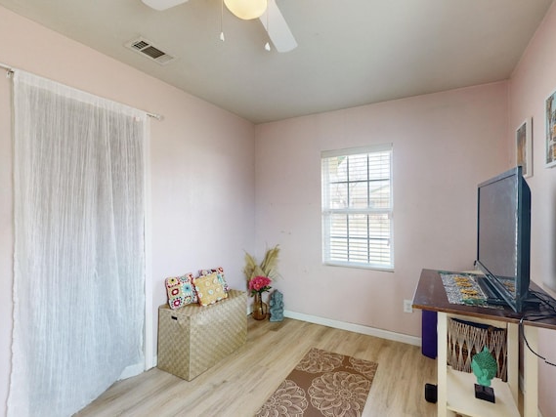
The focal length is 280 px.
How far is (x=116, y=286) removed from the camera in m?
2.04

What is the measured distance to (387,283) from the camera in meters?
2.93

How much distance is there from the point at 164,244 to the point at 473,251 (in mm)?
2765

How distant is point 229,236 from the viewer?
3257 mm

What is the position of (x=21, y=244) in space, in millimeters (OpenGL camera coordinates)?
(-1472, -207, -1571)

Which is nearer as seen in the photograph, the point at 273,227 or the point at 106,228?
the point at 106,228

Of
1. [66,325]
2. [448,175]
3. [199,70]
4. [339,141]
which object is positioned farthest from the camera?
[339,141]

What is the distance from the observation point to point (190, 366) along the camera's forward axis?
2187 millimetres

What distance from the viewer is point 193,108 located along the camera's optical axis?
2768 millimetres

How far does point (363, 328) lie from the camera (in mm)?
3038

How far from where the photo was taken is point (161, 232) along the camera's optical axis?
2432mm

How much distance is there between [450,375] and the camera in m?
1.71

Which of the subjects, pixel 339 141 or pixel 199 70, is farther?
pixel 339 141

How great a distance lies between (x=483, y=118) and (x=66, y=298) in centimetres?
353

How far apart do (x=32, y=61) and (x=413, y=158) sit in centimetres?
306

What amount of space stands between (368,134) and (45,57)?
2.74 meters

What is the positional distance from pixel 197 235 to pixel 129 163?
3.21 feet

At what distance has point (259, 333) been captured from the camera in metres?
3.05

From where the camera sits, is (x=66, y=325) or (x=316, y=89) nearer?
(x=66, y=325)

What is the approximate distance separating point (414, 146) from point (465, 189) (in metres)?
0.60

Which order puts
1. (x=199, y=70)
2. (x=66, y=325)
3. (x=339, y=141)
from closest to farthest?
(x=66, y=325) < (x=199, y=70) < (x=339, y=141)

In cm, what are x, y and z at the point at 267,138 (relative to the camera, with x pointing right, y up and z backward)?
(-15, 91, -364)

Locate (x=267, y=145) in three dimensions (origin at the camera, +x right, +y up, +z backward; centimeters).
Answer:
(-15, 82, -364)
